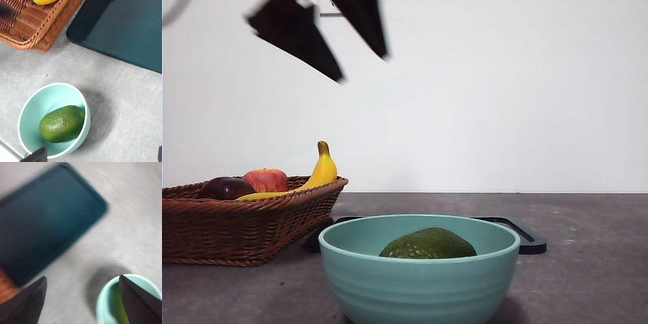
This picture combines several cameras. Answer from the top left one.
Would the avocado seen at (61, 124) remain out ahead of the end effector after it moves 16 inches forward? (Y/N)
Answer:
N
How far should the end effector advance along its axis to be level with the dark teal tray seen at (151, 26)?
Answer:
30.6 centimeters
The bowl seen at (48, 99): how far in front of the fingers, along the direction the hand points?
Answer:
24.6 centimeters
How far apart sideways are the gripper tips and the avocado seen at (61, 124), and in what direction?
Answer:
6.2 centimeters left
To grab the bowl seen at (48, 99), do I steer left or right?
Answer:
left
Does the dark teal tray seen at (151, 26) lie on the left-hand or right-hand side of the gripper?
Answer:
right
